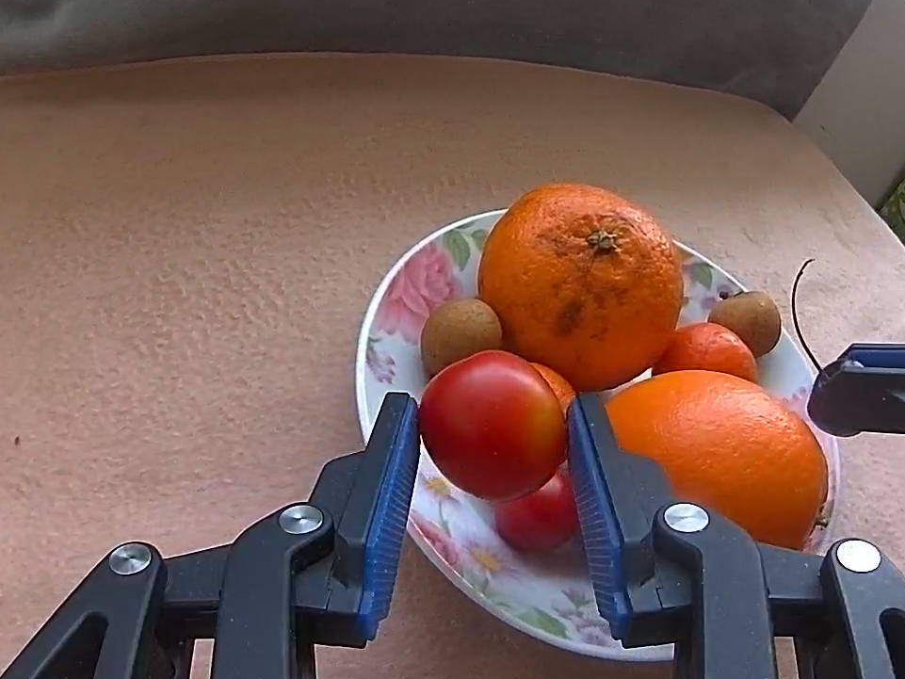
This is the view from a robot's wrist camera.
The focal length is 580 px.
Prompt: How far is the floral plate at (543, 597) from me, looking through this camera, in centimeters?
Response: 13.3 centimeters

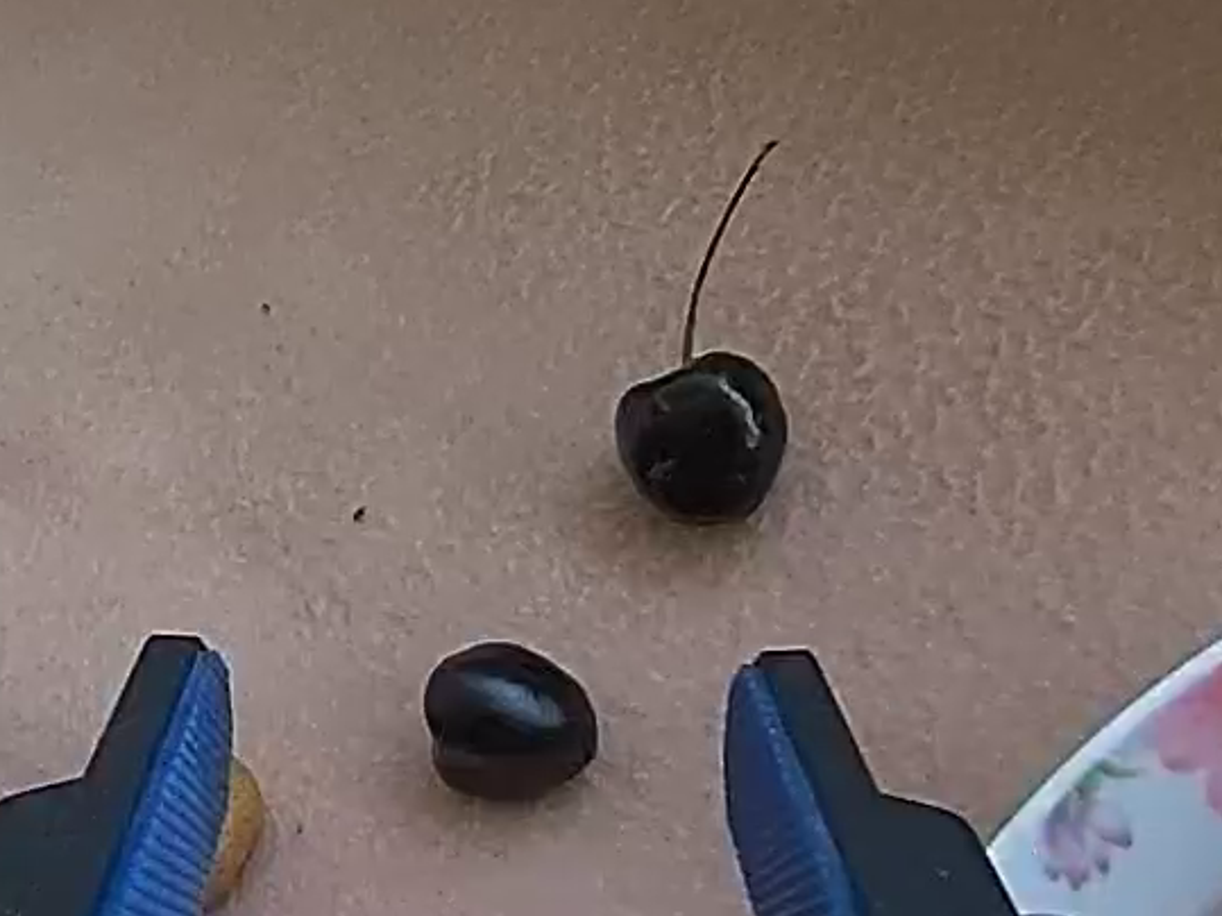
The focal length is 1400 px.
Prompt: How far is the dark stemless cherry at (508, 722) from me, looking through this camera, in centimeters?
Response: 18.3 centimeters

